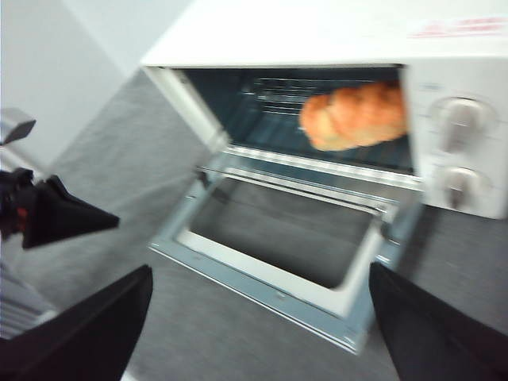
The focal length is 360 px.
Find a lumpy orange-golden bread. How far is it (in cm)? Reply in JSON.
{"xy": [363, 115], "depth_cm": 32.6}
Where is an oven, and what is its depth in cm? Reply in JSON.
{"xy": [284, 218], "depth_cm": 44.7}
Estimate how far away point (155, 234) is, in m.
0.528
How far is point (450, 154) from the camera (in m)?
0.273
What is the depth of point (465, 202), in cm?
31.2
